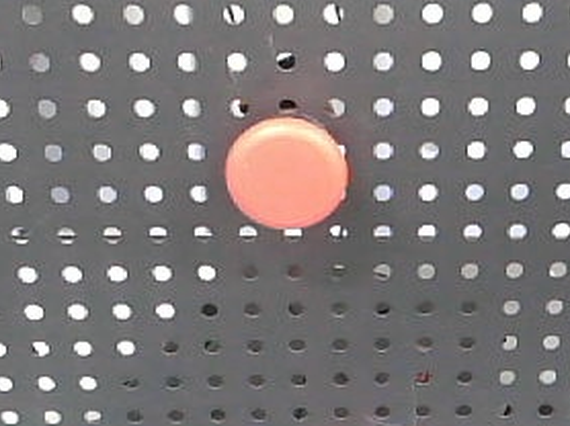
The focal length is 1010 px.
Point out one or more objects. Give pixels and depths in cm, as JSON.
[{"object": "black perforated pegboard panel", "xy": [210, 226], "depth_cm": 35.3}]
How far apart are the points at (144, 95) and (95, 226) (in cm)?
5.2
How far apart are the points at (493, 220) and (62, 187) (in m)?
0.15
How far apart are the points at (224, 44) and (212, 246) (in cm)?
7.5
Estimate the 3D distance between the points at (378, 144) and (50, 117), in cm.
10.9
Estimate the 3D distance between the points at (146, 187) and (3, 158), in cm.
4.9
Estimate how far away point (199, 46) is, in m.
0.32
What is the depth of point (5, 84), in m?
0.33
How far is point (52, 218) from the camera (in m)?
0.35
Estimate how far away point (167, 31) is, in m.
0.32
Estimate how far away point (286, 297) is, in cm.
36.6
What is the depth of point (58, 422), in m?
0.39
